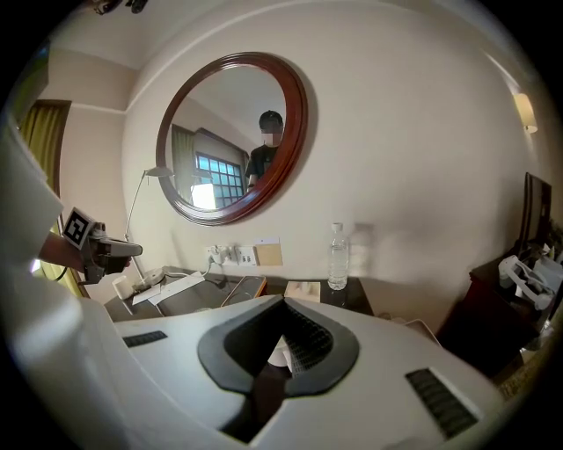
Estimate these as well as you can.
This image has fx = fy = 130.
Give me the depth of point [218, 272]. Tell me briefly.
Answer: Maybe 60.4 cm.
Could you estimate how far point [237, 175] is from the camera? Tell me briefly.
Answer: Somewhere near 45.5 cm.
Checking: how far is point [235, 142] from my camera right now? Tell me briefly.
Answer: 42.8 cm.
